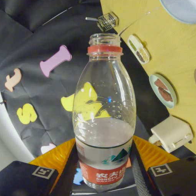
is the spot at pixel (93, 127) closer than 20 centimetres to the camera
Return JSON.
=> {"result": true}
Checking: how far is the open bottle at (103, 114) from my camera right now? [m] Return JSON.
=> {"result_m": 0.098}
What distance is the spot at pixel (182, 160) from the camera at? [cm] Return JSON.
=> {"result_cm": 6.9}
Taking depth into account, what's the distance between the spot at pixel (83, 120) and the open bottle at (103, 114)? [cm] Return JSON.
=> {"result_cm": 1.8}
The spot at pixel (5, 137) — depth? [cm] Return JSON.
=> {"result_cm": 140.4}
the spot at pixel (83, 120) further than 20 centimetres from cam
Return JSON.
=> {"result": false}
